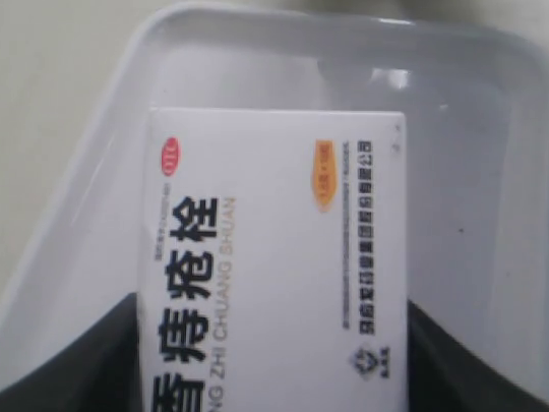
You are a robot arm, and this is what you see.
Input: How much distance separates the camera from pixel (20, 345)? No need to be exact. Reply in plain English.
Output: Measured from the camera, pixel (20, 345) is 19 cm away.
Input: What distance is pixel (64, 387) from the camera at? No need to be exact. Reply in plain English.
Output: In camera coordinates, pixel (64, 387) has a depth of 8 cm.
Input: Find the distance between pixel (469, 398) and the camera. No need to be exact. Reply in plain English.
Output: The depth of pixel (469, 398) is 8 cm.
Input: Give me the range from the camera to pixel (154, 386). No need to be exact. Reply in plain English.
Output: Relative to the camera, pixel (154, 386) sits at a depth of 10 cm.
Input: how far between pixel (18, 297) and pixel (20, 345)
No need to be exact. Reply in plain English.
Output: The distance separating pixel (18, 297) and pixel (20, 345) is roughly 2 cm.
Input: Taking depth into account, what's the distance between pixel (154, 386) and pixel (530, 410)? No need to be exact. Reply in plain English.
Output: Taking depth into account, pixel (154, 386) and pixel (530, 410) are 6 cm apart.
